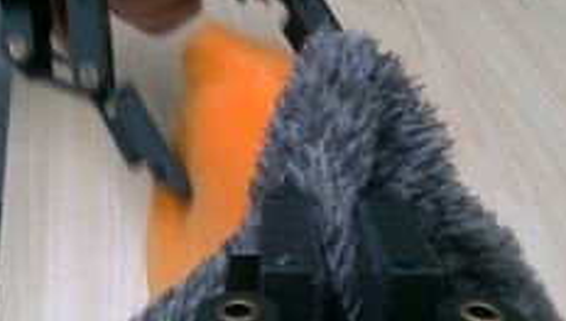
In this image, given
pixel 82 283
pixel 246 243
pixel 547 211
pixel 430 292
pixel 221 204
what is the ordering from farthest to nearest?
pixel 547 211
pixel 82 283
pixel 221 204
pixel 246 243
pixel 430 292

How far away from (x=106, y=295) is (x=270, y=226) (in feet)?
0.60

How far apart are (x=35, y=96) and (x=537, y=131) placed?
0.963 feet

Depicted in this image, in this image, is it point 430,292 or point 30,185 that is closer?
point 430,292

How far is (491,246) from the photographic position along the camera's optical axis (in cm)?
9.2

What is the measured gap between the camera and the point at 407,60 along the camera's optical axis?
13.34 inches

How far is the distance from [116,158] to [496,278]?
23.7 cm

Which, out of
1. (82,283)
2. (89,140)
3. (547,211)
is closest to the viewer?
(82,283)

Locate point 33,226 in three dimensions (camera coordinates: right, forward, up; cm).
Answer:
(-12.5, 26.1, -3.3)

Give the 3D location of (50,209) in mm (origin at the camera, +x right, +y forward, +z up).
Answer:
(-119, 268, -25)

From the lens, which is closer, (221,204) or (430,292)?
(430,292)

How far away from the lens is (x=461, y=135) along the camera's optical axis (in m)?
0.30

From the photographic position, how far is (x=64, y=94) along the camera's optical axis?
0.33m

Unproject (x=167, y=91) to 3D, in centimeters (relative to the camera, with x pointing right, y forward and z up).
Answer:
(-6.9, 32.3, 4.1)

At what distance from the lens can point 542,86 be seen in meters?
0.32

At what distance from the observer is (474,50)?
345mm

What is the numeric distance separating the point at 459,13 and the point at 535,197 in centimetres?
15.4

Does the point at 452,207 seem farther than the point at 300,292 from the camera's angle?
Yes

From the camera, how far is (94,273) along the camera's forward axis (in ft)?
0.80

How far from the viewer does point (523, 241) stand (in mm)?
255

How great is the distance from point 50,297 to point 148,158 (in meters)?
0.12

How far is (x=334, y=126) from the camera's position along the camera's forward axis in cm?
9.3
